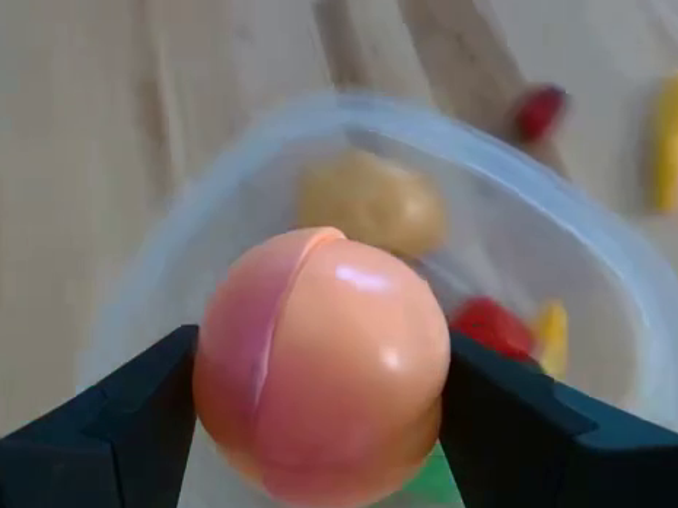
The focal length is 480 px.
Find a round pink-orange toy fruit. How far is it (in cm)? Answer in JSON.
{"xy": [322, 364], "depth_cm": 7.9}
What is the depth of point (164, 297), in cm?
21.2
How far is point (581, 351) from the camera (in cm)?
18.3
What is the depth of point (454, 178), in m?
0.212
